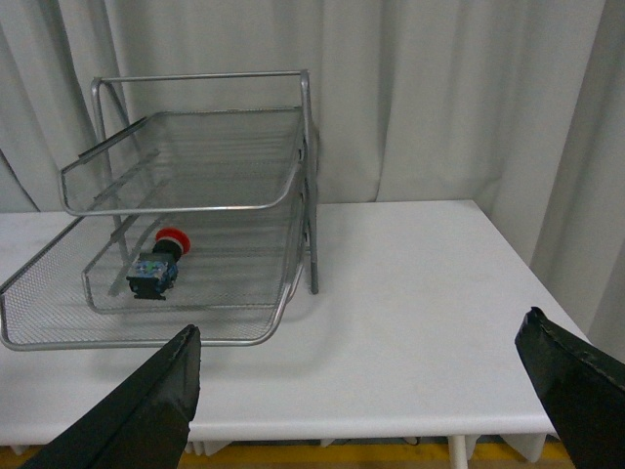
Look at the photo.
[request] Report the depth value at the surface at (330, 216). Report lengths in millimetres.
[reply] 715
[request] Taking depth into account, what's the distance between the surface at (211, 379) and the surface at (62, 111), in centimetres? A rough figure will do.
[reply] 51
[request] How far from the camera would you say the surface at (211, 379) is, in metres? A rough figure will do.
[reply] 0.41
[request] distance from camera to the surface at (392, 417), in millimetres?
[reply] 368
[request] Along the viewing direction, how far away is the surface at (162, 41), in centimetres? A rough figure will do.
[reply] 58
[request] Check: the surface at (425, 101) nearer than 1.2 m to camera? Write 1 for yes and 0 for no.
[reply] 1
